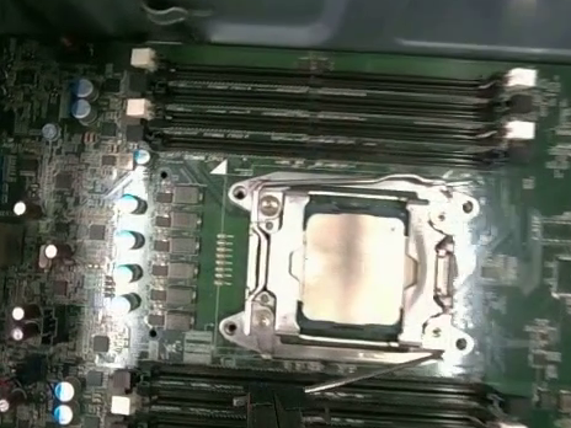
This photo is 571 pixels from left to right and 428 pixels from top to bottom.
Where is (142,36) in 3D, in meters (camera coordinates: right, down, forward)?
(-0.061, -0.076, 0.205)

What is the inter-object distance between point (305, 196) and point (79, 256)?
3.89 inches

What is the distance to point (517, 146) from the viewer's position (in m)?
0.197

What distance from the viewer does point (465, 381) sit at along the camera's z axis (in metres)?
0.206

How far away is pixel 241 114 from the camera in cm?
20.5

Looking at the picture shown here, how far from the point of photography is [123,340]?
0.199 metres

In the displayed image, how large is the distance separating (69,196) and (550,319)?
0.209 m

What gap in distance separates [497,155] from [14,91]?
204 millimetres

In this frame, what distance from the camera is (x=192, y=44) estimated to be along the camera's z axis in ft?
0.682

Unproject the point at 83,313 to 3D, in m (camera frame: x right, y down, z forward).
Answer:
(-0.085, 0.042, 0.199)

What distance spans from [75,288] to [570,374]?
0.688 feet

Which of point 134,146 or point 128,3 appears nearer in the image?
point 128,3

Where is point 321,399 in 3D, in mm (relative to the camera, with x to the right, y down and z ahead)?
(15, 75, 199)

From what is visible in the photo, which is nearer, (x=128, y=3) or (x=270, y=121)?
(x=128, y=3)

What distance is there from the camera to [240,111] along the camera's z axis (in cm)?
20.6

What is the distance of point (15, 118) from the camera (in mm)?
202

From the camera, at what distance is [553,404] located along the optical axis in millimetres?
208

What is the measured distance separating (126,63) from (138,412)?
0.146 m

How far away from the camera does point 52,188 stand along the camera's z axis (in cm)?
20.1

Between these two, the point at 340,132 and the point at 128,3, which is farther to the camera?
the point at 340,132

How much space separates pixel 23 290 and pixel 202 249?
0.257ft
